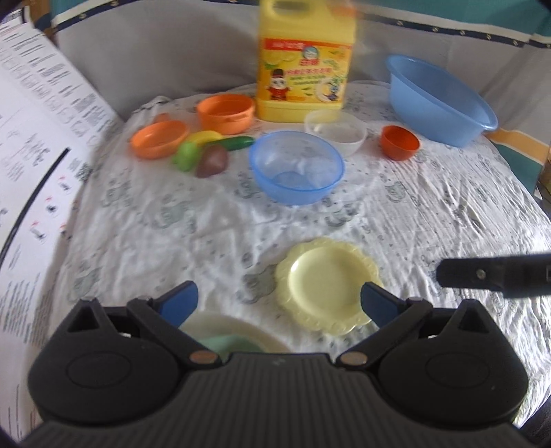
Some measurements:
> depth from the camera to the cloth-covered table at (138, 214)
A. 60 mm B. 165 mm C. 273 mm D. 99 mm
C.
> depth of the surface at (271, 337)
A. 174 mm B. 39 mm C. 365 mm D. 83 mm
A.
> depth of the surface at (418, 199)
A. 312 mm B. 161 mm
A.
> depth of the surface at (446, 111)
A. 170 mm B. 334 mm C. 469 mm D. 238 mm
B.
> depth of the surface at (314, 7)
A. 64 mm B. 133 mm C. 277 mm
C.
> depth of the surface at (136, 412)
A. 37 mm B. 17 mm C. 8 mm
A.
